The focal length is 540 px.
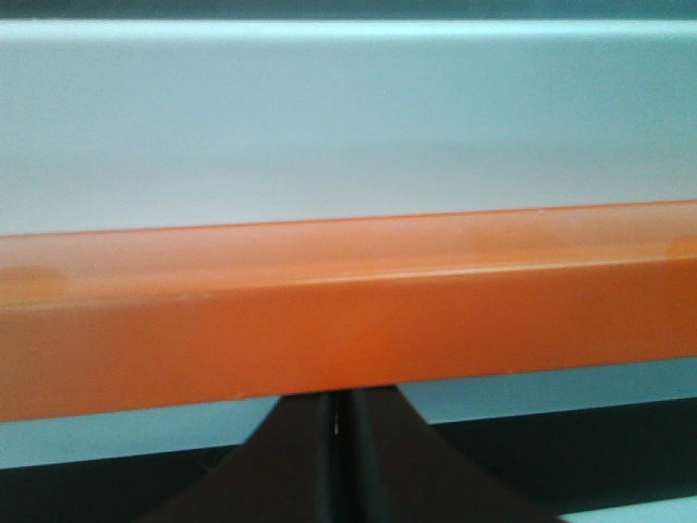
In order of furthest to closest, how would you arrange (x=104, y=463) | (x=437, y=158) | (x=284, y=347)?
(x=104, y=463) > (x=437, y=158) > (x=284, y=347)

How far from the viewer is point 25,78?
0.098 meters

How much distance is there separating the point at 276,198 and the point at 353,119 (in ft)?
0.078

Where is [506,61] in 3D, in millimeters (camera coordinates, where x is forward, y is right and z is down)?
(107, 34, -34)

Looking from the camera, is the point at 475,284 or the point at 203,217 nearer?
the point at 475,284

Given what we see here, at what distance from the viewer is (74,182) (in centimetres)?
11.0

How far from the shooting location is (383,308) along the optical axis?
92 mm

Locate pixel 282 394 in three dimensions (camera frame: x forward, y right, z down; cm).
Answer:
(9.1, -0.9, 2.7)

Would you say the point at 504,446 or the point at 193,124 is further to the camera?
the point at 504,446

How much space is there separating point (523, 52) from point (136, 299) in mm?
85

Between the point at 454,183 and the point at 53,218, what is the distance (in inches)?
3.39

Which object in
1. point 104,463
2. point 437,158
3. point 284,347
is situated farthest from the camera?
point 104,463

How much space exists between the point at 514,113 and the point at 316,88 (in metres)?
0.042

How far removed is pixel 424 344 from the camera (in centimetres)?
9.4

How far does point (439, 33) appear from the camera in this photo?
103 millimetres

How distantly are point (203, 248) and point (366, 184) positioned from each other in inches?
1.47

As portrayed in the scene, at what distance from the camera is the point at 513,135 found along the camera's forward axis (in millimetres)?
115

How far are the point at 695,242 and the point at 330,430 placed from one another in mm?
77

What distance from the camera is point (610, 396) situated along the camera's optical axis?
0.176m

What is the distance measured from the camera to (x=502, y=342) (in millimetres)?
97

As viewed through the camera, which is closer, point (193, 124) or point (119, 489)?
point (193, 124)

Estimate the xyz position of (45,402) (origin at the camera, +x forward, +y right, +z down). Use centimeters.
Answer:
(9.1, -4.9, 2.8)

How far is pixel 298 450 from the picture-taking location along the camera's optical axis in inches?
2.90
